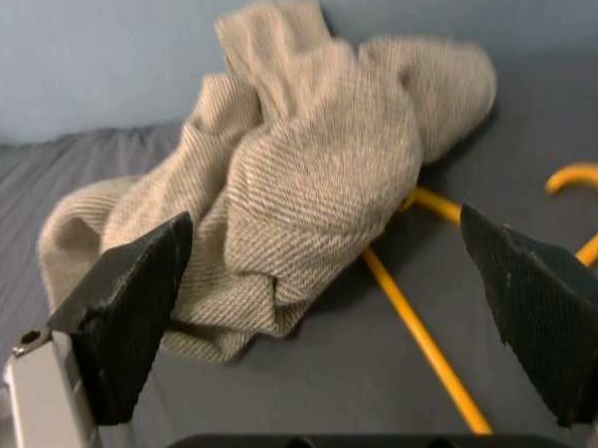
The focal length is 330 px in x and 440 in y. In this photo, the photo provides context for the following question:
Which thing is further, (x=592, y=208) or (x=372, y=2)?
(x=372, y=2)

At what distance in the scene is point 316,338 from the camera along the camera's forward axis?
31.8 cm

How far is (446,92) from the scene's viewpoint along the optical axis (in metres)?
0.288

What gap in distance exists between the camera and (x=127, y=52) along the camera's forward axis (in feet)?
2.092

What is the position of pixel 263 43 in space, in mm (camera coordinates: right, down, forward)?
(-47, -177, 426)

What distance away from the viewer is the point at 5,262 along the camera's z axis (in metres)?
0.642

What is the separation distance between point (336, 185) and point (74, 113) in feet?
2.777

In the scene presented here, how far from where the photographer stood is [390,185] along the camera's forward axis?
0.238 metres

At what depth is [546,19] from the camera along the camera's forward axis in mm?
386

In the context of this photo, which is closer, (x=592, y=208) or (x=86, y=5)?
(x=592, y=208)

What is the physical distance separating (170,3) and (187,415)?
48.2 centimetres

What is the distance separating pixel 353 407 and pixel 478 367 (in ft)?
0.339

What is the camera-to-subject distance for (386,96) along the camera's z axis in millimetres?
236

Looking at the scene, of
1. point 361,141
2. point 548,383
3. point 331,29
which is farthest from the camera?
point 331,29

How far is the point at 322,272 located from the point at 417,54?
0.161 metres

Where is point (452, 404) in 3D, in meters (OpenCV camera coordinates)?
(0.120, 0.106, 0.254)

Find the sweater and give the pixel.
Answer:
(302, 172)

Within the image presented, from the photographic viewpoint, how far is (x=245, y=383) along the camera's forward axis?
32.6 centimetres

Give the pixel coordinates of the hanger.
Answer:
(422, 333)
